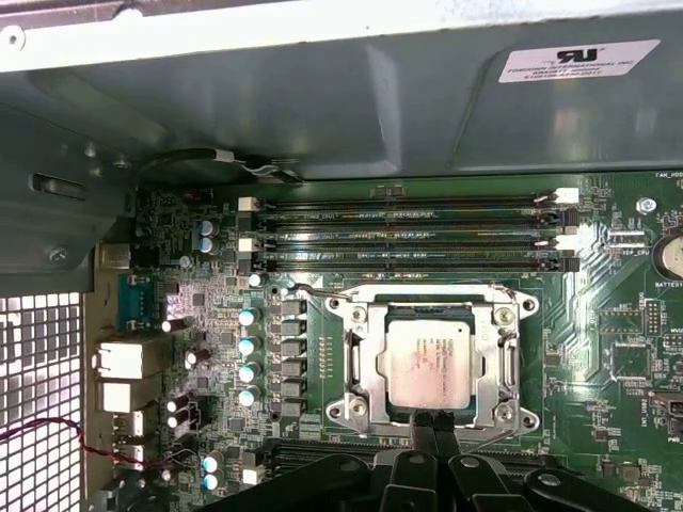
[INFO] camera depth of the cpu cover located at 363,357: 21 cm
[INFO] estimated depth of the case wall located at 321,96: 12 cm
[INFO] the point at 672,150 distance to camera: 17 cm
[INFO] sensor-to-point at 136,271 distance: 23 cm
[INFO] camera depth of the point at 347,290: 21 cm
